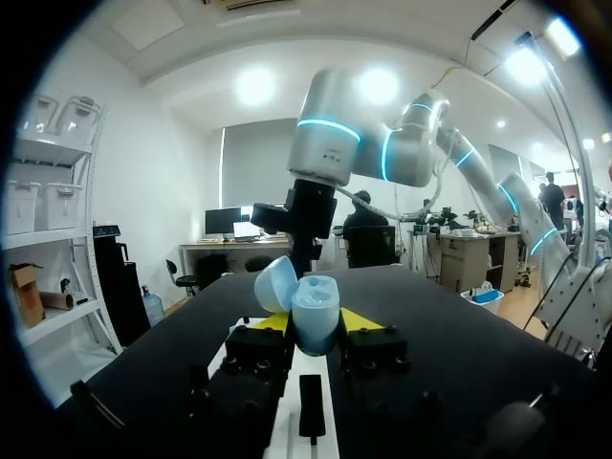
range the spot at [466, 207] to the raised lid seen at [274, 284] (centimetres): 362.0
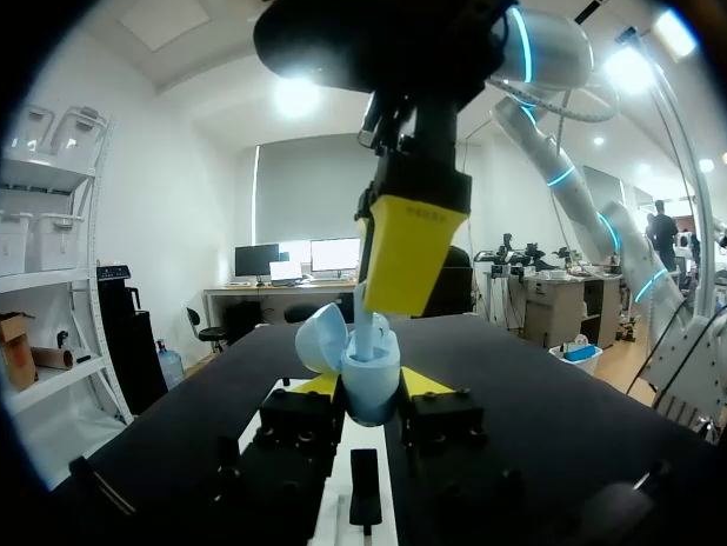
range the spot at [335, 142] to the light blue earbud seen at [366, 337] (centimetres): 306.1
